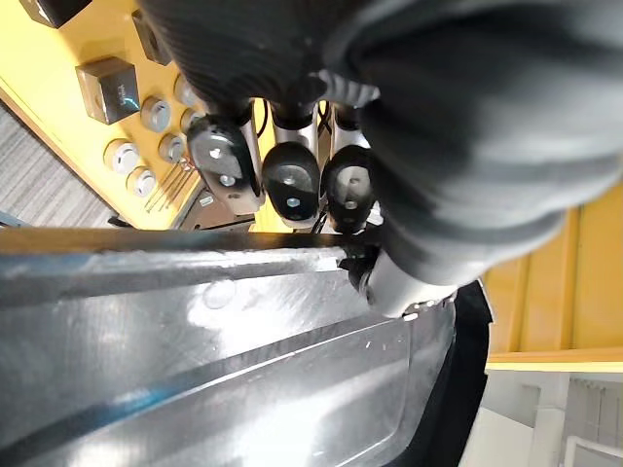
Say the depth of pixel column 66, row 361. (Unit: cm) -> approximately 7.8cm
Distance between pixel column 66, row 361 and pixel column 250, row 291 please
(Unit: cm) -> approximately 5.3cm
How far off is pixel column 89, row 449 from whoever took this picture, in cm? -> approximately 9.0cm
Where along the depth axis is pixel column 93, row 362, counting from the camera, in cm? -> approximately 8.3cm
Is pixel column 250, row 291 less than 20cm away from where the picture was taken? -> yes
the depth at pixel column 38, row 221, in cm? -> approximately 81.9cm
